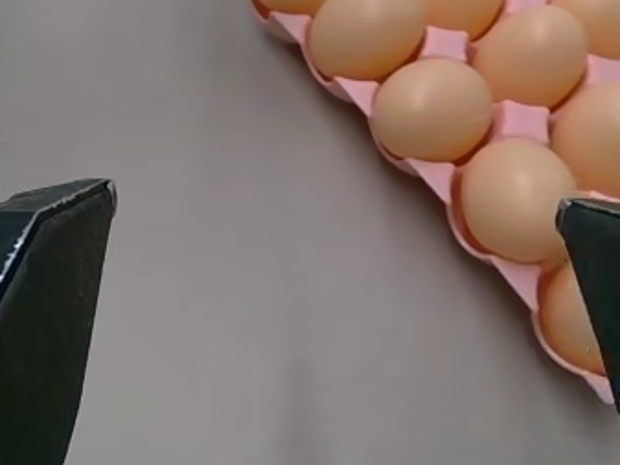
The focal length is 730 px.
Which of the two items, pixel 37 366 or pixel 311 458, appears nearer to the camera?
pixel 37 366

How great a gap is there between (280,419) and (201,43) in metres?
0.176

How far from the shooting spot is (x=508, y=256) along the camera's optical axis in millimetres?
246

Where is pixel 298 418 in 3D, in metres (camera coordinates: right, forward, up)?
(-0.004, 0.236, -0.058)

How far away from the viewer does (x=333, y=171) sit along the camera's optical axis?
0.295 m

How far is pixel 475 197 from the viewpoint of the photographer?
0.249 m

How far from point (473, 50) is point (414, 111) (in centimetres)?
5.6

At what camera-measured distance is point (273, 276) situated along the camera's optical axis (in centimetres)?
26.5

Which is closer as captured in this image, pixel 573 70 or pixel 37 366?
pixel 37 366

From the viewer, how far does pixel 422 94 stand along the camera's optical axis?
0.862ft

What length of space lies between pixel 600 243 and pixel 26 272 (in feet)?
0.230

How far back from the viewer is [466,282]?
272 millimetres

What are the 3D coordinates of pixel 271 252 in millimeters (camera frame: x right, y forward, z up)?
(-14, 271, -7)

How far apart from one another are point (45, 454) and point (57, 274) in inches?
0.72

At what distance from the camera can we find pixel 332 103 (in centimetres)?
31.3

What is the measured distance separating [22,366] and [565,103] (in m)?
0.253

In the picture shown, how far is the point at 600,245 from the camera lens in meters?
0.096

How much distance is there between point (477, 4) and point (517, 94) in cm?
4.6

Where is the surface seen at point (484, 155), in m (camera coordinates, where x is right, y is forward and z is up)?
(0.061, 0.255, 0.028)

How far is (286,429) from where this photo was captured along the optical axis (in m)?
0.234
